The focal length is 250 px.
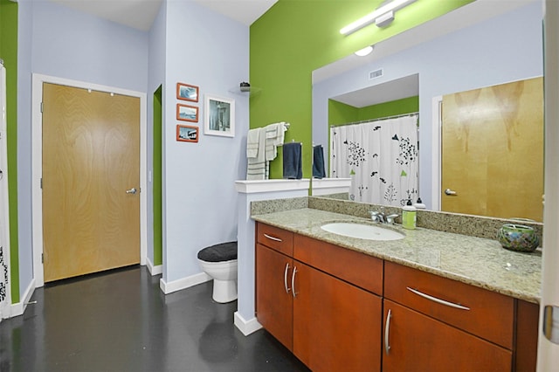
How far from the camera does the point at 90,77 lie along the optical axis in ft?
8.87

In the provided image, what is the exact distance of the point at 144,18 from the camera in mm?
2746

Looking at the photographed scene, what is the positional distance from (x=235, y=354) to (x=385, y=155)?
1592 mm

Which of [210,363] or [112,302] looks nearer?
[210,363]

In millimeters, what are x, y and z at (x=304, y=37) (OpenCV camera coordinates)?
(208, -1240, 2135)

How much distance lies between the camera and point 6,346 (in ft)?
5.42

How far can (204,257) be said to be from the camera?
7.27 feet

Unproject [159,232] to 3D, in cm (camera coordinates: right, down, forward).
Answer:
(-139, 54, 294)

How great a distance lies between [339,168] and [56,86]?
2.88m

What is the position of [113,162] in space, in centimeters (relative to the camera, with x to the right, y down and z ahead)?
(-187, -26, 286)

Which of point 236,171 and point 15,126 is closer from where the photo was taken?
point 15,126

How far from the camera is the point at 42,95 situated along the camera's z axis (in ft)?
8.13

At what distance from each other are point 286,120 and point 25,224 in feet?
8.19

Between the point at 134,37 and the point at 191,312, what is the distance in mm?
3024

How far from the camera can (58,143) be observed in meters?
2.57

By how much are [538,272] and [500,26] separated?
107 cm

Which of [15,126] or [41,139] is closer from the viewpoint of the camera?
[15,126]

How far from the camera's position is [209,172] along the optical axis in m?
2.69

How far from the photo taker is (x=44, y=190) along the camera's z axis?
2518 millimetres

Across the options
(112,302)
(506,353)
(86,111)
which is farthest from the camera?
(86,111)

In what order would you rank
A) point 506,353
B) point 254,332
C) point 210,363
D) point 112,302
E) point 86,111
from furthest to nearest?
point 86,111, point 112,302, point 254,332, point 210,363, point 506,353

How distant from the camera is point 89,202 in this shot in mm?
2740

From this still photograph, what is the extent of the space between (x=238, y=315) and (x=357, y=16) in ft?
7.41
